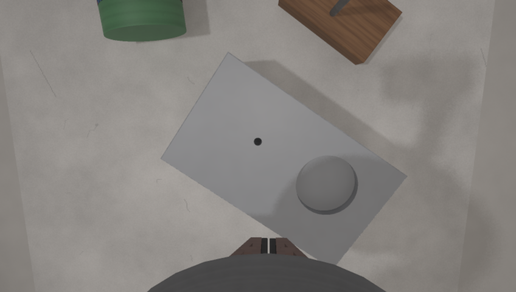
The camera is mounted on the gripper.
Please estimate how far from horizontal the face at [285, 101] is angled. 0°
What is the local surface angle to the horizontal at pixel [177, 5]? 77°
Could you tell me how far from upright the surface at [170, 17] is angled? 34°
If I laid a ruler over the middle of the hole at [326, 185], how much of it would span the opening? 3.1 centimetres
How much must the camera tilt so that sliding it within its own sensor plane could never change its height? 11°
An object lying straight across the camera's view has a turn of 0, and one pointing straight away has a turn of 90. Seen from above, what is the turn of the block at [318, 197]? 34°
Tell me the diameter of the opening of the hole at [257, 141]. 0.4 centimetres
